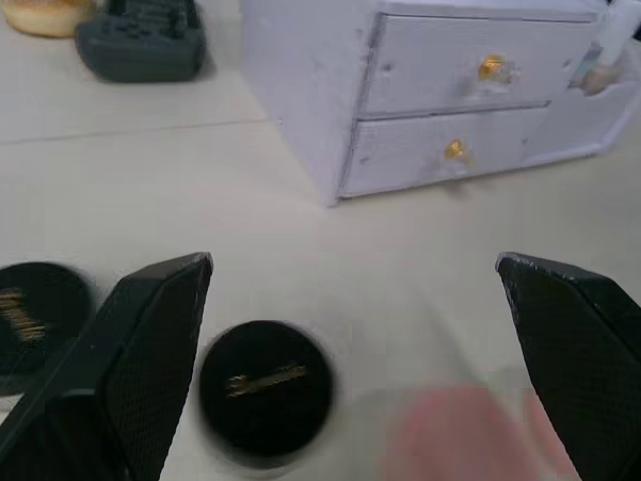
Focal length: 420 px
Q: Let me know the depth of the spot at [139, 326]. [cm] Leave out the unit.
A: 6.3
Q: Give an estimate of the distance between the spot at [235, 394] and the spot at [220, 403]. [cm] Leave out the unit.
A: 0.6
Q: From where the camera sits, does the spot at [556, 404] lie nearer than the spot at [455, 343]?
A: Yes
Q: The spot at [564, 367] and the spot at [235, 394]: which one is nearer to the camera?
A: spot at [564, 367]
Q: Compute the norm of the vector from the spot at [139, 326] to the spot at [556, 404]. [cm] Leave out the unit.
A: 7.6
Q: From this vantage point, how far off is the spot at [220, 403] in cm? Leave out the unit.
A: 15.0
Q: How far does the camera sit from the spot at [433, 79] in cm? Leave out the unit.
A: 22.7
